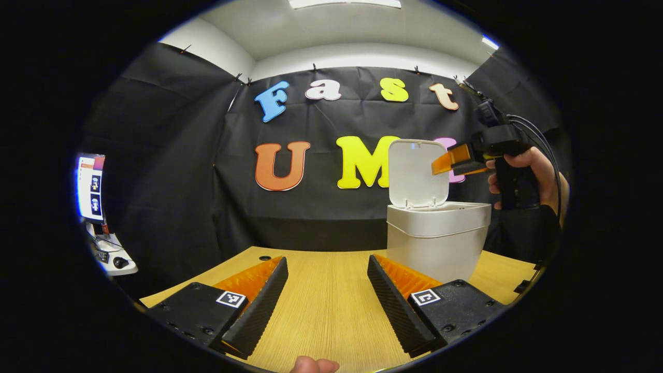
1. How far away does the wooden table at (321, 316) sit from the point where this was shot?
~26.5 centimetres
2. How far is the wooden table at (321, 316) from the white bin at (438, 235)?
~30.7 centimetres
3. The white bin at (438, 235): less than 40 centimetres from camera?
Yes
